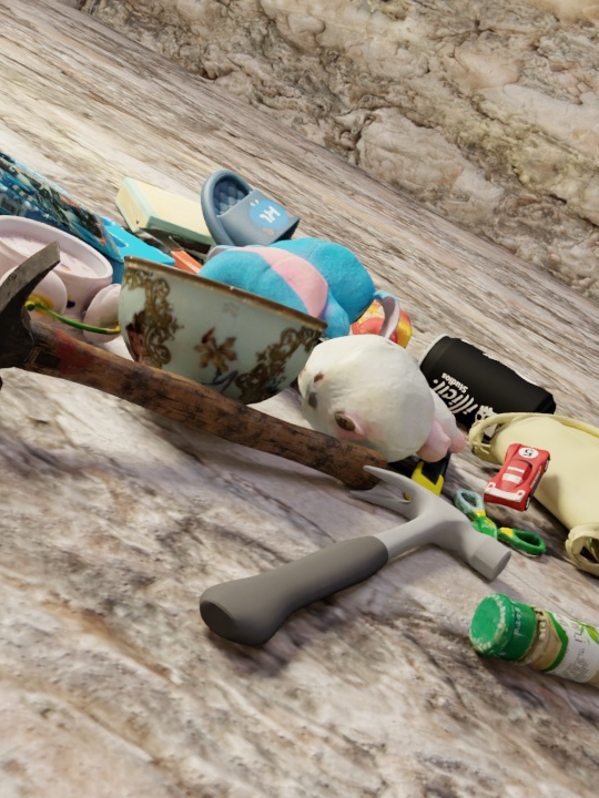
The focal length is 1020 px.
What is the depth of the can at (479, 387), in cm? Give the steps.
Opposite edges: (436, 340), (553, 413)
True size ≈ 15.2 cm
Apparent size = √((553 - 436)² + (413 - 340)²) = 138 px
Distance = focal length × true size / apparent size = 1020 × 15.2 / 138 = 112.3 cm
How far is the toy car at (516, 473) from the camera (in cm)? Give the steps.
Opposite edges: (531, 446), (501, 505)
True size ≈ 5.9 cm
Apparent size = √((531 - 501)² + (505 - 446)²) = 66 px
Distance = focal length × true size / apparent size = 1020 × 5.9 / 66 = 91.2 cm
